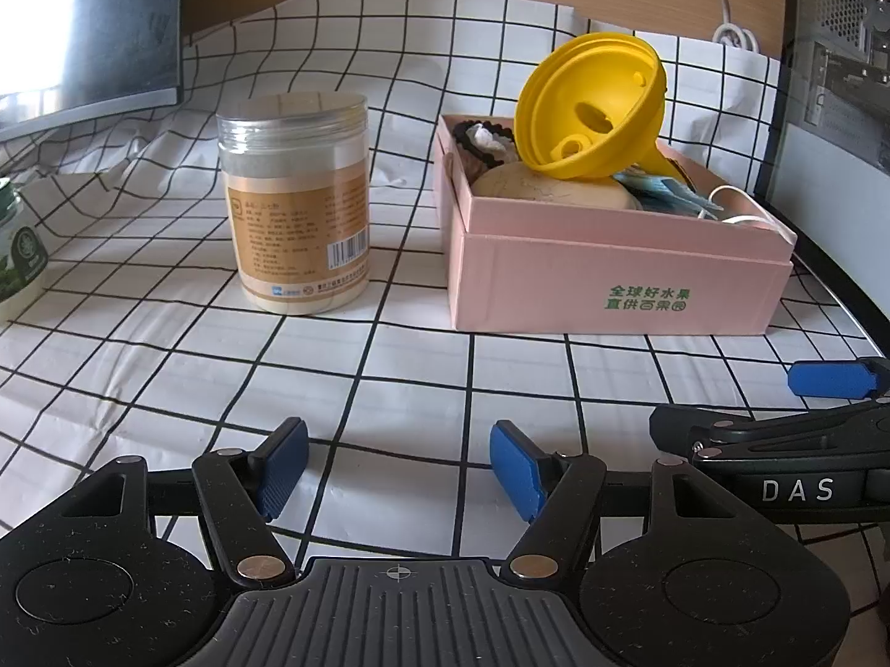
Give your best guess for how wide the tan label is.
6.6cm
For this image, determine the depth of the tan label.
20.9cm
